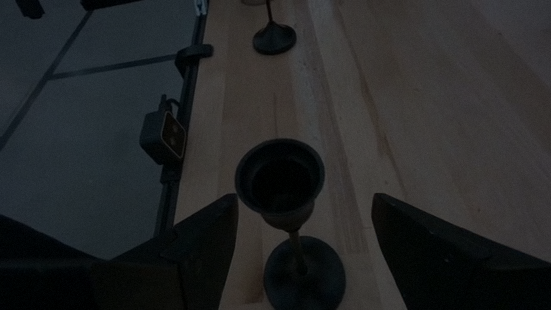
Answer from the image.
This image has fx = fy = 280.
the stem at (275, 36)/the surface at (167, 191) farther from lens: The stem at (275, 36)
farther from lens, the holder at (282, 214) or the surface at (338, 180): The surface at (338, 180)
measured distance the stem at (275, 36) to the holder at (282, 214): 15 inches
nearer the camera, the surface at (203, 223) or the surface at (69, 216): The surface at (203, 223)
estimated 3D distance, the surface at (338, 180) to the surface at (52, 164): 78 inches
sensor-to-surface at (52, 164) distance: 65 inches
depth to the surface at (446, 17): 16 inches
